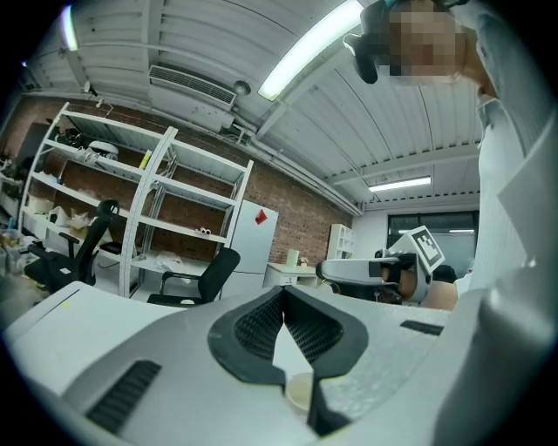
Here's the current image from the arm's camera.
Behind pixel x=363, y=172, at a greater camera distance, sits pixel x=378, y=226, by 1.16 m.
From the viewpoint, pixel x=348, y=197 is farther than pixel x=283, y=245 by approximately 1.17 m.
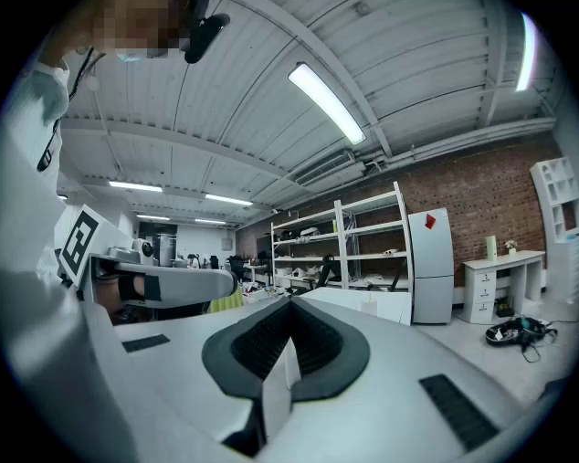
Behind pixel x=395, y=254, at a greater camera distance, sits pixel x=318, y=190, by 1.60 m.
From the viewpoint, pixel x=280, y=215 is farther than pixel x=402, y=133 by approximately 2.97 m.
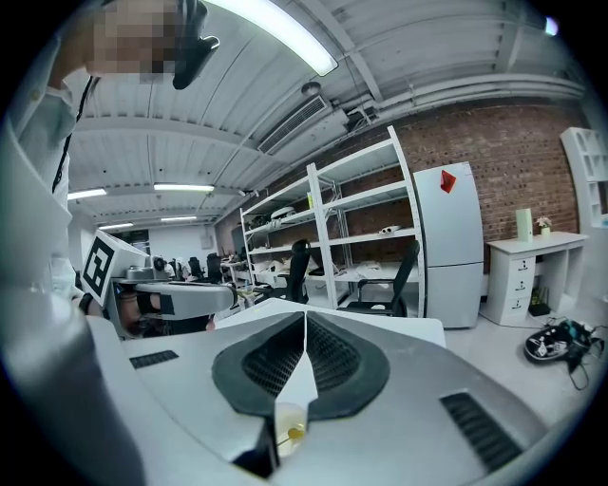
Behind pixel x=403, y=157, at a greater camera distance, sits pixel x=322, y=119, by 0.52 m.
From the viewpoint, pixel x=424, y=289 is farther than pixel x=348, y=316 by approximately 0.52 m.
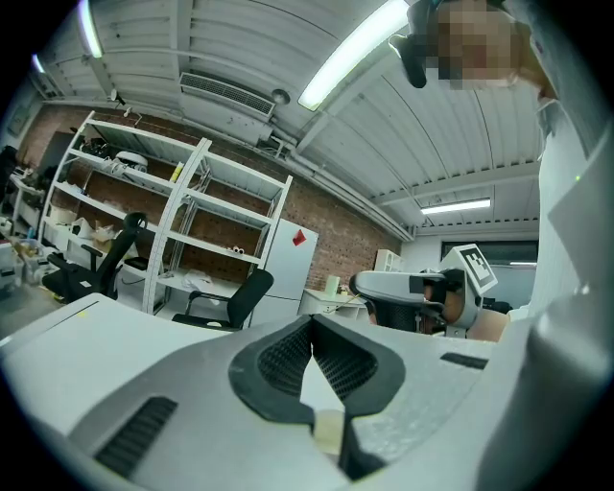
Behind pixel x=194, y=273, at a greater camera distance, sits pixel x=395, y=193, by 1.17 m.
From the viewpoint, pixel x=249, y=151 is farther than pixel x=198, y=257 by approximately 0.33 m.
